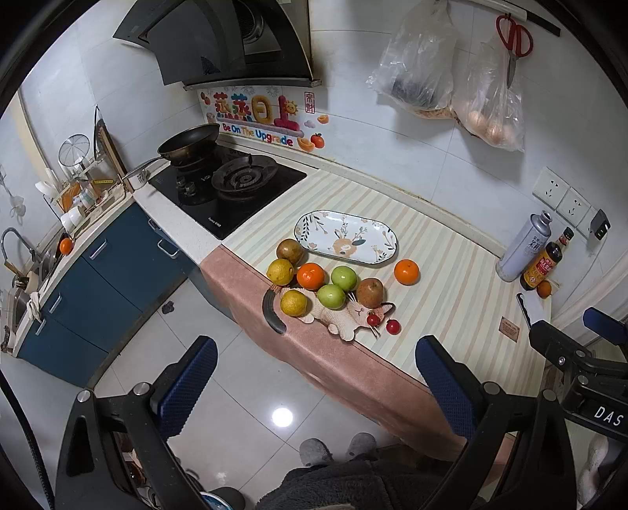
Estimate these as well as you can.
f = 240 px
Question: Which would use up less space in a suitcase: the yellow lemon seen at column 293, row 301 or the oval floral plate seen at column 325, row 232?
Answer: the yellow lemon

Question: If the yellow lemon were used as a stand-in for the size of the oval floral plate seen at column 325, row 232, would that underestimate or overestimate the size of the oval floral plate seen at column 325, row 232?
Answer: underestimate

